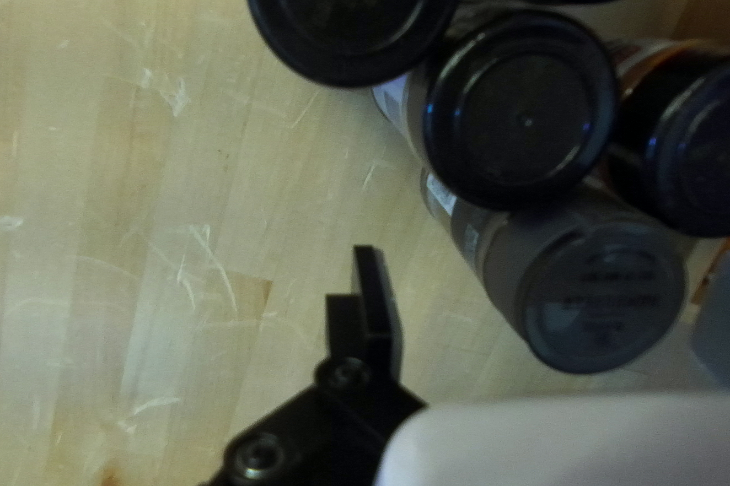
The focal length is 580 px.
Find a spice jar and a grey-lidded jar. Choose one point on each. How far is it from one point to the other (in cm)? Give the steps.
Spice jar: at (724, 123), depth ≈ 13.2 cm
Grey-lidded jar: at (573, 260), depth ≈ 13.8 cm
Gap in the image plane ≈ 4.5 cm
Depth gap = 13.8 − 13.2 = 0.6 cm
Total distance = √(gap in the image plane² + depth gap²) = √(4.5² + 0.6²) = 4.5 cm
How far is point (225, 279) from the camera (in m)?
0.26
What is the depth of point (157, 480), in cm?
30.6
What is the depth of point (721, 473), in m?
0.07
